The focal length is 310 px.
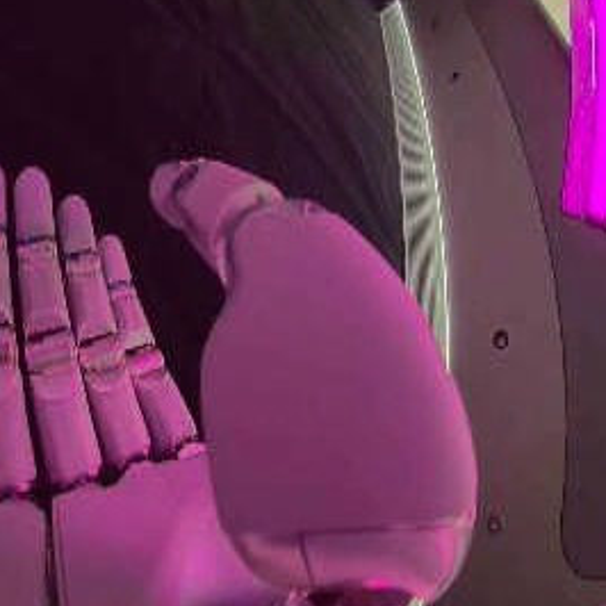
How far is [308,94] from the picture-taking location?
1049 millimetres

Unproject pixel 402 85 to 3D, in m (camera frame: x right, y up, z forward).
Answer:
(0.731, 1.130, 1.880)

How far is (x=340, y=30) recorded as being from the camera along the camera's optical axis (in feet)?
4.584

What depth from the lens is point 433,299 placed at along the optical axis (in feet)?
5.217

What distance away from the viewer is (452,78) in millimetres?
1755

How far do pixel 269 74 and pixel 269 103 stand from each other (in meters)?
0.099

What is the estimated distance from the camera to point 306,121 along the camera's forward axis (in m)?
1.012

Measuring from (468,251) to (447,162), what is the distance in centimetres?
45.3

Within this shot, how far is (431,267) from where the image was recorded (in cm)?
162.7

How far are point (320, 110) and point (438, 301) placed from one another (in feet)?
3.249

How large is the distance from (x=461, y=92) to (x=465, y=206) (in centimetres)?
62.0

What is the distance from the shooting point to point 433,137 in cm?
180.2

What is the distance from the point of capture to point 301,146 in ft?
3.184

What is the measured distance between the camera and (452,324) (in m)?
1.597

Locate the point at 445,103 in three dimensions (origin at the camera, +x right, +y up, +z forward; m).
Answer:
(0.972, 0.972, 1.776)

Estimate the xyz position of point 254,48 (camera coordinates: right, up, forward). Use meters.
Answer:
(-0.117, 0.632, 0.828)
